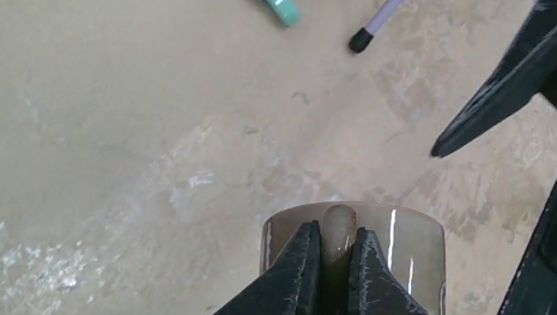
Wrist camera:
Please estimate how far the spot at pixel (x=452, y=229) lies from the spot at pixel (x=428, y=67). (Unit: millimetres) Tell me briefly. -> About 201 millimetres apart.
depth check: the spot at pixel (x=146, y=113) vs the spot at pixel (x=521, y=175), which is farther
Answer in a sentence. -> I think the spot at pixel (x=521, y=175).
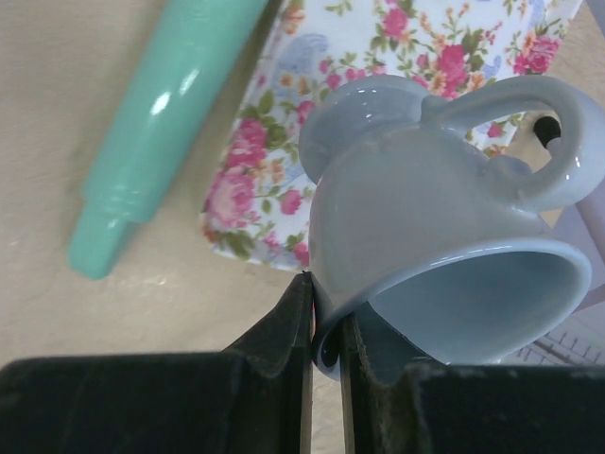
Please estimate how far the spot at pixel (x=575, y=20) lies from the spot at pixel (x=502, y=343). (Unit: millimetres) Tell me briefly. -> About 320 millimetres apart.
depth check: the spot at pixel (x=504, y=133) vs the spot at pixel (x=502, y=343), which is farther
Answer in a sentence. -> I think the spot at pixel (x=504, y=133).
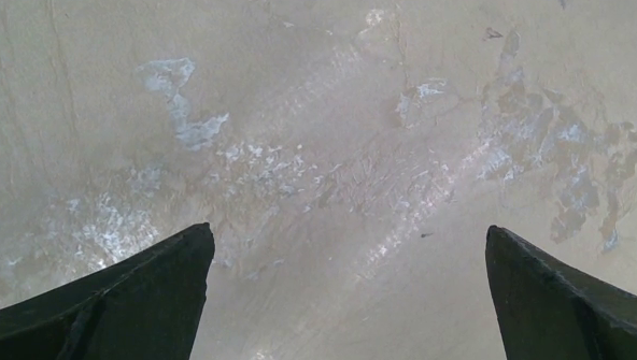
Please estimate how far the spot at pixel (x=469, y=155) lies from the spot at pixel (x=107, y=340). (Unit: millimetres) Tell me briefly. -> About 287 millimetres apart.
depth check: the spot at pixel (x=107, y=340) vs the spot at pixel (x=353, y=332), which is farther
Answer in a sentence. -> I think the spot at pixel (x=353, y=332).
